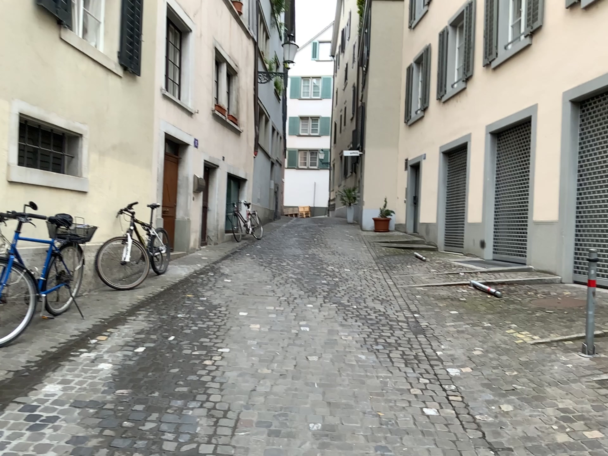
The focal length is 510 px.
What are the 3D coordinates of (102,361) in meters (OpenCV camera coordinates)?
(-1.47, 0.99, 3.78)

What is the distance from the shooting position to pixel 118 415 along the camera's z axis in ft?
9.59

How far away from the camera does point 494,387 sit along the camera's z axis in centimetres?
353

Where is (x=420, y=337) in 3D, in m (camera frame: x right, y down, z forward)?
(1.13, 1.01, 4.70)

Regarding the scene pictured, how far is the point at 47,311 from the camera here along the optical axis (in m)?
4.91

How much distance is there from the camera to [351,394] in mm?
3369

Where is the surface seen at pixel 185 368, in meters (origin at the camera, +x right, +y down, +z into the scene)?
(-0.83, 1.03, 3.71)

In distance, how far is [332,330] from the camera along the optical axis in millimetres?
4891

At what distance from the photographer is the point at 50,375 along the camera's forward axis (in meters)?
3.46

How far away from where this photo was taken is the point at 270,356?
4.05 m

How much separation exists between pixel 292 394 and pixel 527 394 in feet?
5.18

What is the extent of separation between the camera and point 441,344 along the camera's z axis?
4484 millimetres

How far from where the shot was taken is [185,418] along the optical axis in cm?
293

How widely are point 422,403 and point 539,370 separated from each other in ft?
3.73
